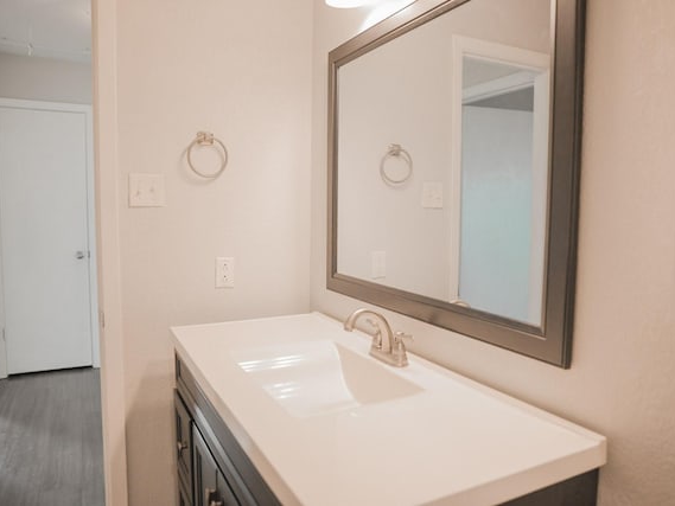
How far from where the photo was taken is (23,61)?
12.1ft

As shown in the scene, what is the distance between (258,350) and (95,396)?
2547mm

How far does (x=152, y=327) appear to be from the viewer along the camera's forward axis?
1.72m

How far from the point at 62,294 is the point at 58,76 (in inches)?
66.6

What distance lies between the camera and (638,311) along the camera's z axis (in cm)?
82

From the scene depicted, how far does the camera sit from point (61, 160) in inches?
149

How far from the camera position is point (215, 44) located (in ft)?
5.70

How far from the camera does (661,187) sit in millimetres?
782

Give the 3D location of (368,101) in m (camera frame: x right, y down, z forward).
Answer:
(0.10, -0.50, 1.61)

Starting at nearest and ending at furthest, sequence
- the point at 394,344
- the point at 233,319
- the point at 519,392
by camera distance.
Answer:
the point at 519,392 → the point at 394,344 → the point at 233,319

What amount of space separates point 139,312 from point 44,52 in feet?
9.65

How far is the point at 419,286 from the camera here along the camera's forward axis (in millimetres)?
1369

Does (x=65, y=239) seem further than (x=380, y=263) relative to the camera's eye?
Yes

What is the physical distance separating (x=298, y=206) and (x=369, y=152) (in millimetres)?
432

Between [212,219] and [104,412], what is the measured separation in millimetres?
773

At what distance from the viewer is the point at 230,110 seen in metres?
1.78

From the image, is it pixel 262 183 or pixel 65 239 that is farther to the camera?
pixel 65 239

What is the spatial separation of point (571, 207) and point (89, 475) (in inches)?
98.1

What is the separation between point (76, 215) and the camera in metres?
3.86

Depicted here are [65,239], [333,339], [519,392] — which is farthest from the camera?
[65,239]

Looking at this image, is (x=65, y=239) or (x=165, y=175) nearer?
(x=165, y=175)

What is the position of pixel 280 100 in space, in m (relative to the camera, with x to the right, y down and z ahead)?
(-0.22, -0.58, 1.87)

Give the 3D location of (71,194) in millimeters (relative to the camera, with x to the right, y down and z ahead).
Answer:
(-2065, -452, 3827)
